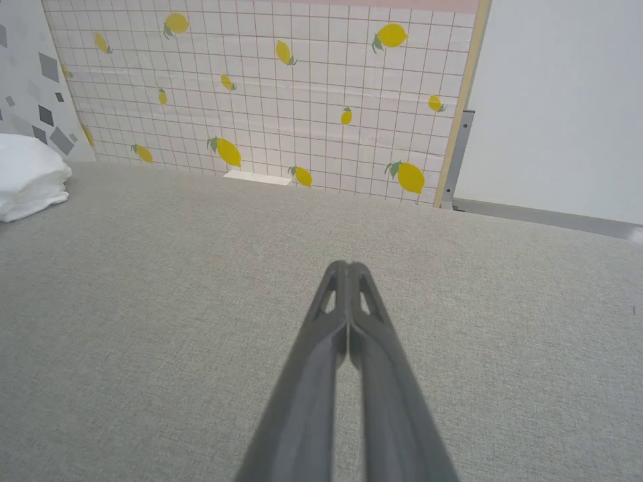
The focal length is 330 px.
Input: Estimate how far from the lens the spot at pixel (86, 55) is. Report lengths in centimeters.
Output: around 104.5 cm
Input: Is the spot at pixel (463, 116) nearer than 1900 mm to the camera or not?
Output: yes
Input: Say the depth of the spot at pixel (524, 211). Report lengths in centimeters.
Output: around 107.5 cm
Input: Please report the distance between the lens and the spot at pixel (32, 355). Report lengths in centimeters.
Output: around 27.0 cm
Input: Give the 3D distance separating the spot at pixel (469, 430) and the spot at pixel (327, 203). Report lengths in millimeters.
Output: around 329 mm
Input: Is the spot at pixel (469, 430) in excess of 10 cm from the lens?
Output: yes
